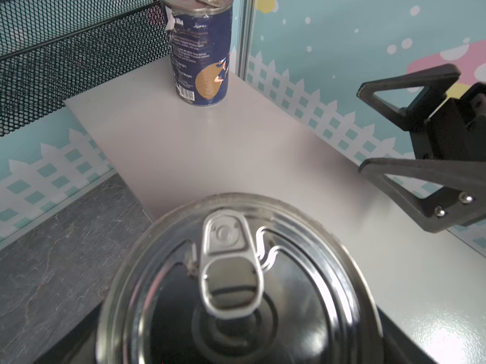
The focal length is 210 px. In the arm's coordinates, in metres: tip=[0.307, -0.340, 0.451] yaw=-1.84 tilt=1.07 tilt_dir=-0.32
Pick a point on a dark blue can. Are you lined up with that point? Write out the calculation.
Dark blue can: at (196, 10)
Spot straight below the gripper: (226, 305)
Offset right in the picture ≈ -0.036 m
Offset up in the picture ≈ 0.210 m
Picture right, in the arm's axes = (cos(yaw), sin(yaw)) = (cos(-1.84), sin(-1.84)) = (-0.266, -0.964)
Picture up, in the arm's axes = (-sin(yaw), cos(yaw)) = (0.964, -0.266)
Move = offset right * picture right + offset up * picture up = -0.036 * (-0.266, -0.964) + 0.210 * (0.964, -0.266) = (0.212, -0.021) m
New position = tip + move = (0.307, -0.340) + (0.212, -0.021) = (0.519, -0.361) m
Distance to move = sqrt(0.212^2 + (-0.021)^2) = 0.213 m
Lined up (within 0.02 m)? 0.213 >= 0.02, so no
